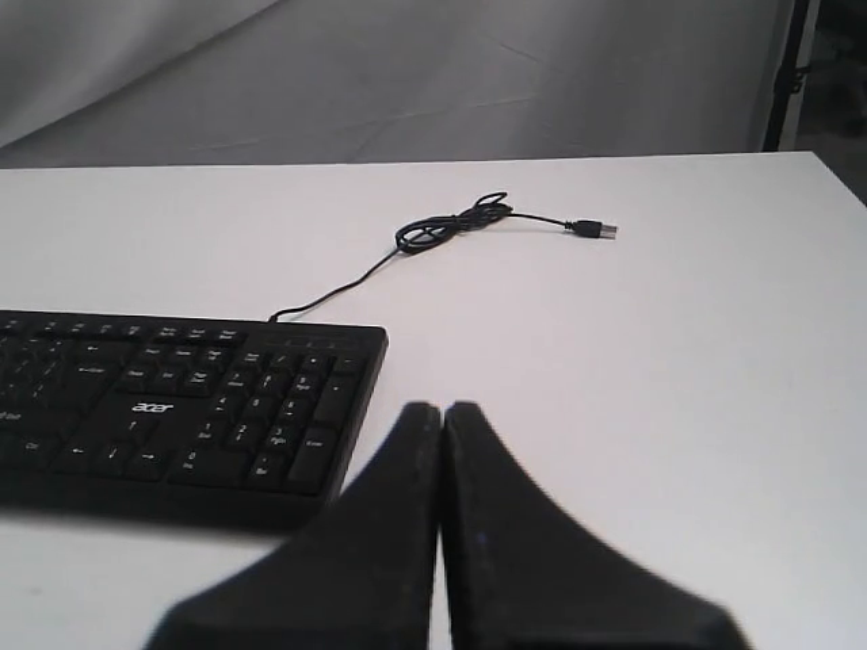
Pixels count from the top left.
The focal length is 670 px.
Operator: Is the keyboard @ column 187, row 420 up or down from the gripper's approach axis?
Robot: Shift down.
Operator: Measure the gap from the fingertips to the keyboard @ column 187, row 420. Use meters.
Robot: Looks like 0.233 m.
